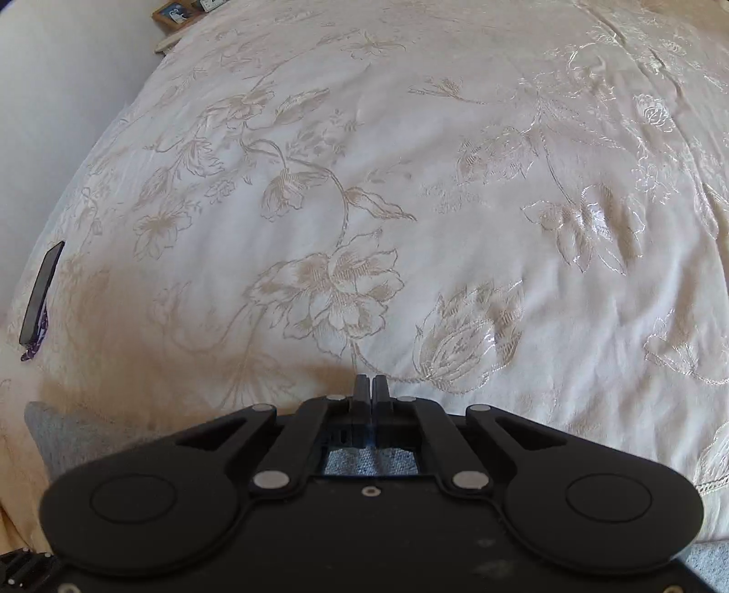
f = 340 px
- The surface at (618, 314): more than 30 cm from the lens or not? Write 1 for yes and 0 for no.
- 0
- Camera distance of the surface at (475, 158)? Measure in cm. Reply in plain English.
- In camera coordinates, the surface at (475, 158) has a depth of 18.5 cm.
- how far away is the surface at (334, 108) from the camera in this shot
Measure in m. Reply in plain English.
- From the viewpoint of this photo, the surface at (334, 108) is 0.234 m away.
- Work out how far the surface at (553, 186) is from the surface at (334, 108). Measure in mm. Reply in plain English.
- The distance from the surface at (553, 186) to the surface at (334, 108) is 172 mm.
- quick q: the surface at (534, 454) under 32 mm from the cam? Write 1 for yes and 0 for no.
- 0
